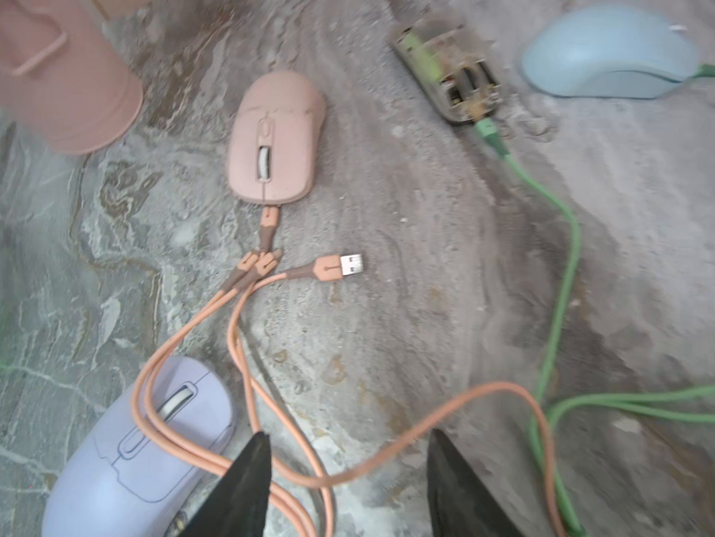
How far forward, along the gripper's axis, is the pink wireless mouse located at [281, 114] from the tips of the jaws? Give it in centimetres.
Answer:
16.3 centimetres
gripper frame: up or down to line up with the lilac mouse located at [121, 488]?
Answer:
down
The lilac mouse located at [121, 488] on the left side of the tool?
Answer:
yes
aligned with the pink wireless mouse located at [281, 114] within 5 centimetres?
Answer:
no
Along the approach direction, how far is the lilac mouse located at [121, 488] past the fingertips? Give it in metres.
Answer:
0.019 metres
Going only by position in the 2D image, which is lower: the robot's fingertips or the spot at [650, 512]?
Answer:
the spot at [650, 512]
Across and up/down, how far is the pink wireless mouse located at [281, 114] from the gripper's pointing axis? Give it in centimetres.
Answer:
left: 4.8 centimetres, up: 8.4 centimetres
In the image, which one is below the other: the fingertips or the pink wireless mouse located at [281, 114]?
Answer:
the fingertips
